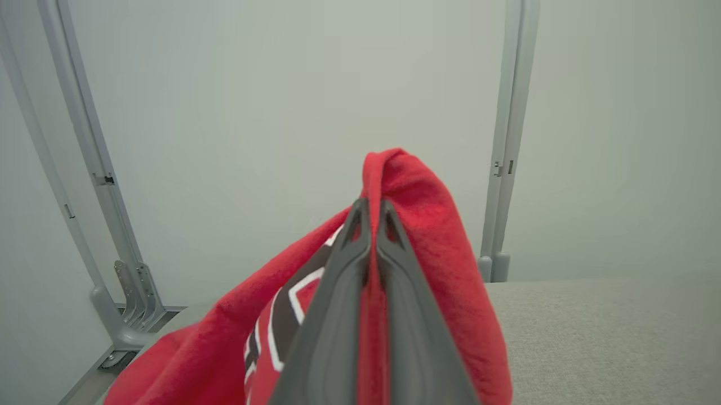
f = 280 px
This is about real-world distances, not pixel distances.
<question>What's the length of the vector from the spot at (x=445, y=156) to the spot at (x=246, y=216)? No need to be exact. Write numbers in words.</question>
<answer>Four hundred ninety-five millimetres</answer>
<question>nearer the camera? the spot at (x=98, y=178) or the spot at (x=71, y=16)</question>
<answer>The spot at (x=71, y=16)</answer>
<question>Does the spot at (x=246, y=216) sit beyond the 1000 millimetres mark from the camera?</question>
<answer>No</answer>
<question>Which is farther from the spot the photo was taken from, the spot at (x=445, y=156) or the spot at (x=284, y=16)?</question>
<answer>The spot at (x=445, y=156)</answer>
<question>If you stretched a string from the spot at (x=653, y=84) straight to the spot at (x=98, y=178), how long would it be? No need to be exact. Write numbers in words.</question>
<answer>One thousand two hundred ninety-nine millimetres</answer>
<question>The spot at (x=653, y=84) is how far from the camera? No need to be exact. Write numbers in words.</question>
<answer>Five hundred seventy-six millimetres</answer>
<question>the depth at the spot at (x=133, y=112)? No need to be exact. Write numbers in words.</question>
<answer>Five hundred eighty-five millimetres</answer>
